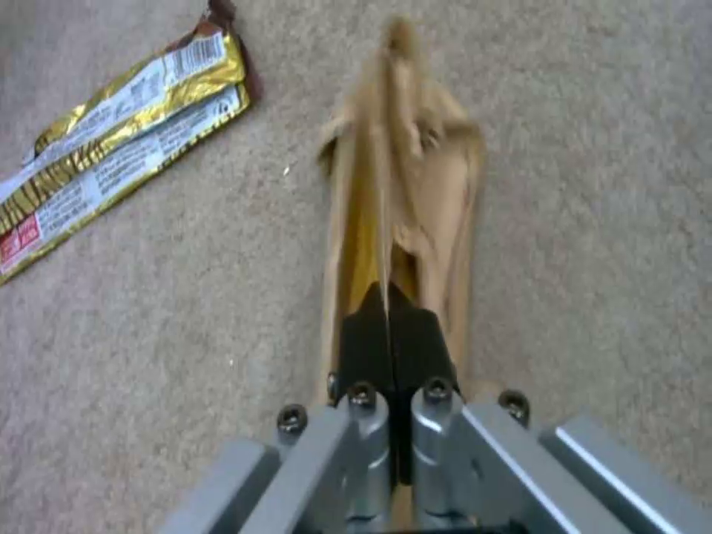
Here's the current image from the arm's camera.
1. Along the optical axis, what's the offset from the paper bag @ column 401, row 194 to the spot at pixel column 317, row 348?
roughly 0.031m
2. What's the z-distance of the spot at pixel column 567, row 111 from the camera?
roughly 0.172m
3. I want to know how far the spot at pixel column 79, row 465 is from the camera.
roughly 0.184m
4. Say which is nearer to the lens: the spot at pixel column 361, row 245 or the spot at pixel column 672, row 55.
the spot at pixel column 361, row 245
5. As seen in the photo, which lies farther from the camera: the spot at pixel column 81, row 202 or the spot at pixel column 617, row 366?
the spot at pixel column 81, row 202
6. Estimate, in the real 3D scene, the distance from the spot at pixel column 672, row 55 to the paper bag @ column 401, row 194.
roughly 0.143m
